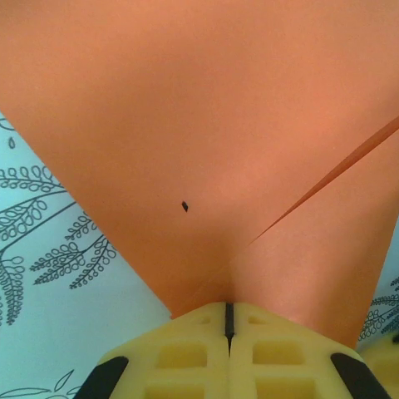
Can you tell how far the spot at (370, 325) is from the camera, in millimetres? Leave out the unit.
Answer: 109
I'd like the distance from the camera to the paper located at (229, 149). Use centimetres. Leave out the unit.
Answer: 8.1
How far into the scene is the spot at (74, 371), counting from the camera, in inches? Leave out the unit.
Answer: 3.4
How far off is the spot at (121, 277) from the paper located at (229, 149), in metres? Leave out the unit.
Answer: 0.043
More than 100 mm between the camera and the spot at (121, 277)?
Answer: No.
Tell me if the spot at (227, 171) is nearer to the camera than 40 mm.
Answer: No.
